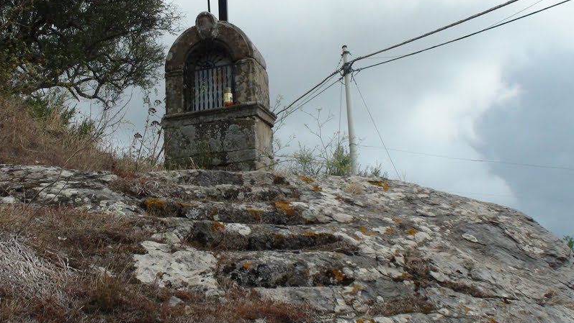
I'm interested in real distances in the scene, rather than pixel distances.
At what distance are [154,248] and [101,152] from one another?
3375 mm

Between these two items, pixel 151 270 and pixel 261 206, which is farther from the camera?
pixel 261 206

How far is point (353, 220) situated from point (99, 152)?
330cm

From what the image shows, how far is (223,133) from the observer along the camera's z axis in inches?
326

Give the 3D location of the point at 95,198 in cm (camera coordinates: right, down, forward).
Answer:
(-147, 29, 430)

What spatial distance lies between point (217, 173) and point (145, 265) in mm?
2508

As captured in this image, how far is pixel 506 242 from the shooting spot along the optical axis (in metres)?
5.25

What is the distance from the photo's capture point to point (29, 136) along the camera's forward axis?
20.1ft

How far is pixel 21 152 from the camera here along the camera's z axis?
575cm

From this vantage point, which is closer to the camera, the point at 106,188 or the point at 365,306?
the point at 365,306

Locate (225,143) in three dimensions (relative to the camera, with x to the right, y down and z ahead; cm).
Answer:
(-89, -26, 823)

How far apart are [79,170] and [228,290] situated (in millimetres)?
2583

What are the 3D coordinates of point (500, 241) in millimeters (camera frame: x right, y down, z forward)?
(1961, 734, 5217)

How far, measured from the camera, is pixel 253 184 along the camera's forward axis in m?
5.68

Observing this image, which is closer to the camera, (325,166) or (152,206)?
(152,206)

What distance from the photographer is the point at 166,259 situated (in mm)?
3463

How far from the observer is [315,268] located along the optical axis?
3.76 m

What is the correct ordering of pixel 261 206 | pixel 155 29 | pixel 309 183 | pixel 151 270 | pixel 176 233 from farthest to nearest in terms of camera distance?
pixel 155 29, pixel 309 183, pixel 261 206, pixel 176 233, pixel 151 270

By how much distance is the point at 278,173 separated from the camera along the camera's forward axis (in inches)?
231

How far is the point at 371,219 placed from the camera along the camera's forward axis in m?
4.90

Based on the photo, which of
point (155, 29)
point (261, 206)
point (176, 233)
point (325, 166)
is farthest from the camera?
point (155, 29)

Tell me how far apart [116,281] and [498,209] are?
4.41 meters

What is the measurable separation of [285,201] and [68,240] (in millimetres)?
2093
